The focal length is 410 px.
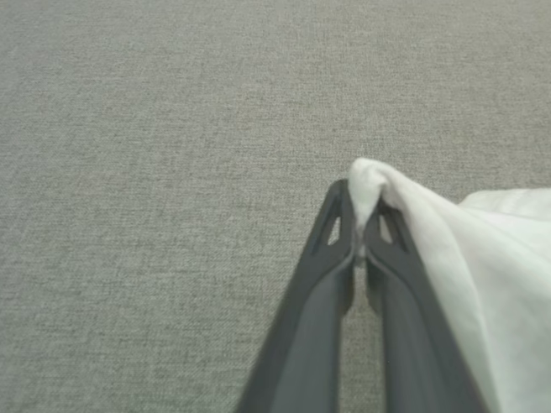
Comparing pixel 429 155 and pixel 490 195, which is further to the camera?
pixel 429 155

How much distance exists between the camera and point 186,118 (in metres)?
0.21

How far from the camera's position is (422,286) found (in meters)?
0.07

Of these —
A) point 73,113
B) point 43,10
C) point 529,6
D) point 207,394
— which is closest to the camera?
point 207,394

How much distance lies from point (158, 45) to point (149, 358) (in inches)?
7.61

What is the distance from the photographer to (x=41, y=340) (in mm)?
156

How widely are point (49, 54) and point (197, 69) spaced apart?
10.1 centimetres

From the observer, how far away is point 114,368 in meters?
0.15

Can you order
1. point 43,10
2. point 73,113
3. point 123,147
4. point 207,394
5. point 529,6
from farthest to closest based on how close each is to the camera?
point 43,10 > point 529,6 > point 73,113 > point 123,147 > point 207,394

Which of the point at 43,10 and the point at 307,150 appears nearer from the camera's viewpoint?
the point at 307,150

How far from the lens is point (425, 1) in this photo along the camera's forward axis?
0.962 feet

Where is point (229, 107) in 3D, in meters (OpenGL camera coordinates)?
(-0.024, 0.052, -0.217)

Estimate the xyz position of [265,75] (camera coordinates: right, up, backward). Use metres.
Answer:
(-0.006, 0.075, -0.232)

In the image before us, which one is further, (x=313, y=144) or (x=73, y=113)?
(x=73, y=113)

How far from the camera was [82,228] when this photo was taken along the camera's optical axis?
0.590 ft

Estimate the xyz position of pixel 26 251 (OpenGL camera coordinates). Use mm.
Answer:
(-96, -17, -177)

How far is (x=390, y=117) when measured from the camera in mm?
202

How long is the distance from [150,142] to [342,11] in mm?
172

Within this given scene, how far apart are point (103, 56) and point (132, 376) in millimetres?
195

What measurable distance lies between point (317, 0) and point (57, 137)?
20.4cm

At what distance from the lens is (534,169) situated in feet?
0.57

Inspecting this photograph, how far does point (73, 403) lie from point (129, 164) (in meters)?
0.10

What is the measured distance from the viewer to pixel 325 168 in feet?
0.61
